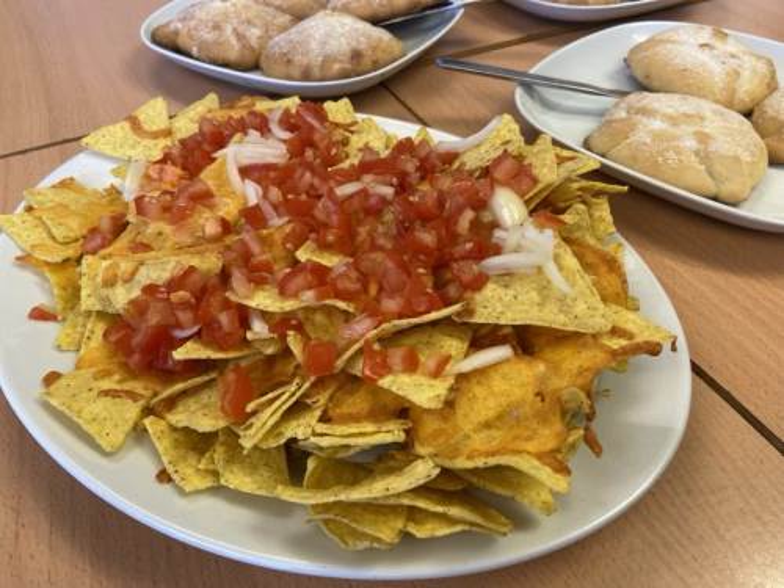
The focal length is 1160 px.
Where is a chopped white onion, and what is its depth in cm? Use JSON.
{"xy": [511, 262], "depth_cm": 48.5}
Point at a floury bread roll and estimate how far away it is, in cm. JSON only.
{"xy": [684, 145], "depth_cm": 63.8}
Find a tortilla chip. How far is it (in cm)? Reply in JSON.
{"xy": [359, 483], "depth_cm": 43.8}
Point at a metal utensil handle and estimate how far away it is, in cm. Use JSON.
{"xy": [527, 77], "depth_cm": 72.4}
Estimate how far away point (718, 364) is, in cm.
54.7
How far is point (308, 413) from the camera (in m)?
0.450
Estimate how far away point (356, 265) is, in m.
0.482
